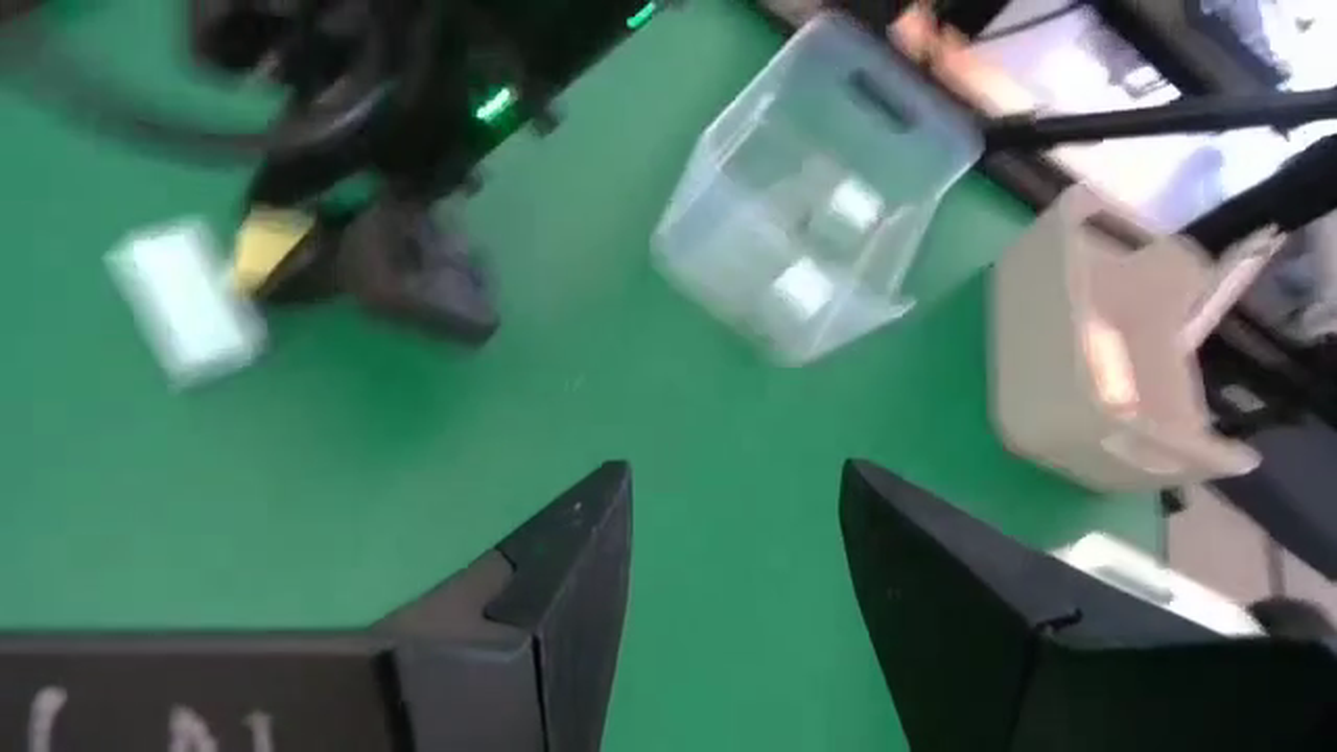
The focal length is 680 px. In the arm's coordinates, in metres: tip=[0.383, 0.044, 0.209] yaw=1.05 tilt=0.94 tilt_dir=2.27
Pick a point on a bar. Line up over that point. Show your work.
Bar: pixel (189, 303)
Spot straight below the gripper: (482, 657)
Offset right in the picture ≈ -0.134 m
Offset up in the picture ≈ 0.119 m
Picture right, in the arm's axes = (cos(yaw), sin(yaw)) = (cos(1.05), sin(1.05)) = (0.498, 0.867)
Picture up, in the arm's axes = (-sin(yaw), cos(yaw)) = (-0.867, 0.498)
Move = offset right × picture right + offset up × picture up = -0.134 × (0.498, 0.867) + 0.119 × (-0.867, 0.498) = (-0.170, -0.057) m
Target = tip + move = (0.383, 0.044) + (-0.170, -0.057) = (0.213, -0.013) m
Length of the move = √((-0.170)² + (-0.057)²) = 0.179 m
Lined up already (within 0.02 m)? 0.179 ≥ 0.02, so no
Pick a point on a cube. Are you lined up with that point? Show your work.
Cube: pixel (266, 249)
Spot straight below the gripper: (482, 657)
Offset right in the picture ≈ -0.109 m
Offset up in the picture ≈ 0.132 m
Picture right, in the arm's axes = (cos(yaw), sin(yaw)) = (cos(1.05), sin(1.05)) = (0.498, 0.867)
Picture up, in the arm's axes = (-sin(yaw), cos(yaw)) = (-0.867, 0.498)
Move = offset right × picture right + offset up × picture up = -0.109 × (0.498, 0.867) + 0.132 × (-0.867, 0.498) = (-0.169, -0.029) m
Target = tip + move = (0.383, 0.044) + (-0.169, -0.029) = (0.214, 0.015) m
Length of the move = √((-0.169)² + (-0.029)²) = 0.171 m
Lined up (within 0.02 m)? 0.171 ≥ 0.02, so no
